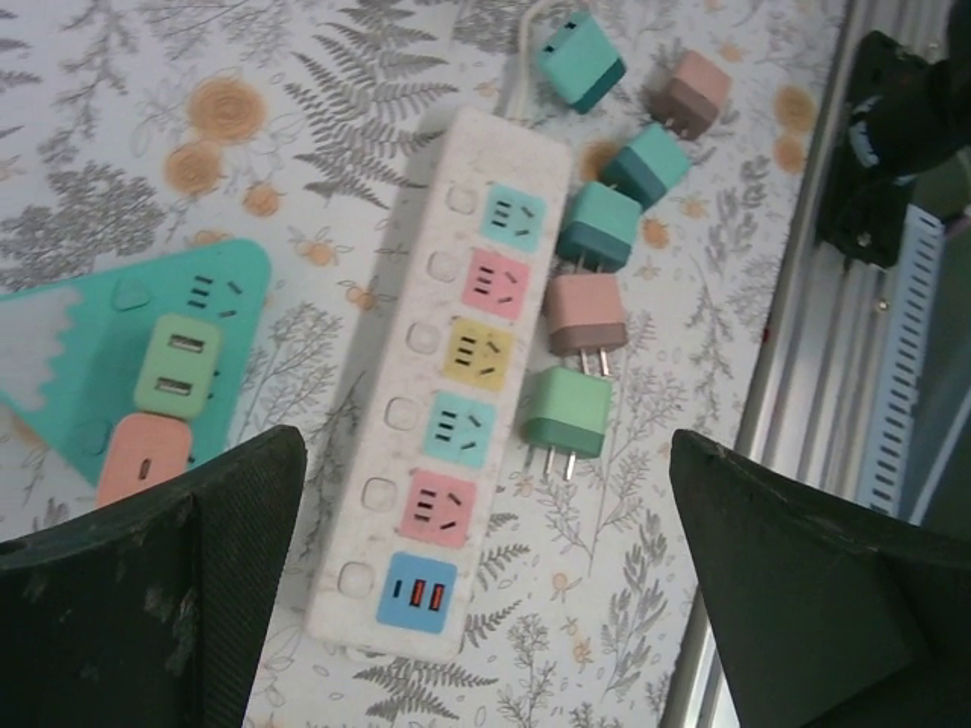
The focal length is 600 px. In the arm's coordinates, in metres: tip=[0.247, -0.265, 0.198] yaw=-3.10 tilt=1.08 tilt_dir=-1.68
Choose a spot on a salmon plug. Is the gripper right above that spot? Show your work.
Salmon plug: pixel (143, 455)
Where the gripper would land: (404, 460)
Gap right in the picture ≈ -0.108 m
Gap up in the picture ≈ -0.002 m
Picture right, in the arm's axes = (cos(yaw), sin(yaw)) = (cos(-3.10), sin(-3.10)) = (-0.999, -0.042)
Picture up, in the arm's axes = (-sin(yaw), cos(yaw)) = (0.042, -0.999)
Move = gap right × picture right + gap up × picture up = -0.108 × (-0.999, -0.042) + (-0.002) × (0.042, -0.999) = (0.108, 0.007) m
Target = tip + move = (0.247, -0.265) + (0.108, 0.007) = (0.355, -0.258) m
Length of the move = √(0.108² + 0.007²) = 0.108 m
Lined up (within 0.02 m)? 0.108 ≥ 0.02, so no
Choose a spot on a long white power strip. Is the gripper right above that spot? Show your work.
Long white power strip: pixel (398, 455)
Where the gripper would land: (404, 460)
Gap right in the picture ≈ -0.004 m
Gap up in the picture ≈ 0.002 m
Picture right, in the arm's axes = (cos(yaw), sin(yaw)) = (cos(-3.10), sin(-3.10)) = (-0.999, -0.042)
Picture up, in the arm's axes = (-sin(yaw), cos(yaw)) = (0.042, -0.999)
Move = gap right × picture right + gap up × picture up = -0.004 × (-0.999, -0.042) + 0.002 × (0.042, -0.999) = (0.004, -0.002) m
Target = tip + move = (0.247, -0.265) + (0.004, -0.002) = (0.251, -0.267) m
Length of the move = √(0.004² + (-0.002)²) = 0.004 m
Lined up (within 0.02 m)? 0.004 < 0.02, so yes
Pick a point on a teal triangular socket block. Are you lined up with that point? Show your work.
Teal triangular socket block: pixel (75, 326)
Where the gripper would land: (404, 460)
Gap right in the picture ≈ -0.150 m
Gap up in the picture ≈ 0.055 m
Picture right, in the arm's axes = (cos(yaw), sin(yaw)) = (cos(-3.10), sin(-3.10)) = (-0.999, -0.042)
Picture up, in the arm's axes = (-sin(yaw), cos(yaw)) = (0.042, -0.999)
Move = gap right × picture right + gap up × picture up = -0.150 × (-0.999, -0.042) + 0.055 × (0.042, -0.999) = (0.152, -0.049) m
Target = tip + move = (0.247, -0.265) + (0.152, -0.049) = (0.399, -0.314) m
Length of the move = √(0.152² + (-0.049)²) = 0.160 m
Lined up (within 0.02 m)? 0.160 ≥ 0.02, so no
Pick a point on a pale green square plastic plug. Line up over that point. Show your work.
Pale green square plastic plug: pixel (175, 366)
Where the gripper would land: (404, 460)
Gap right in the picture ≈ -0.100 m
Gap up in the picture ≈ 0.034 m
Picture right, in the arm's axes = (cos(yaw), sin(yaw)) = (cos(-3.10), sin(-3.10)) = (-0.999, -0.042)
Picture up, in the arm's axes = (-sin(yaw), cos(yaw)) = (0.042, -0.999)
Move = gap right × picture right + gap up × picture up = -0.100 × (-0.999, -0.042) + 0.034 × (0.042, -0.999) = (0.101, -0.030) m
Target = tip + move = (0.247, -0.265) + (0.101, -0.030) = (0.348, -0.295) m
Length of the move = √(0.101² + (-0.030)²) = 0.105 m
Lined up before the move (within 0.02 m)? 0.105 ≥ 0.02, so no
